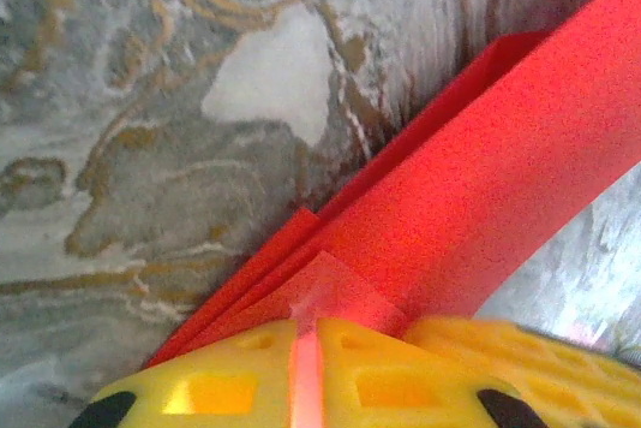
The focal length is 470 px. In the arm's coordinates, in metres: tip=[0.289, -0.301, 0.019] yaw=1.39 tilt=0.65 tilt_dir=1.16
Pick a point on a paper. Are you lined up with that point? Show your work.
Paper: at (508, 178)
Going straight down, the gripper lands at: (294, 332)
Error right in the picture ≈ 0.040 m
Error up in the picture ≈ 0.029 m
Picture right, in the arm's axes = (cos(yaw), sin(yaw)) = (cos(1.39), sin(1.39)) = (0.180, 0.984)
Picture up, in the arm's axes = (-sin(yaw), cos(yaw)) = (-0.984, 0.180)
Move = error right × picture right + error up × picture up = 0.040 × (0.180, 0.984) + 0.029 × (-0.984, 0.180) = (-0.021, 0.045) m
New position = tip + move = (0.289, -0.301) + (-0.021, 0.045) = (0.268, -0.256) m
Distance to move = √((-0.021)² + 0.045²) = 0.050 m
Lined up (within 0.02 m)? 0.050 ≥ 0.02, so no
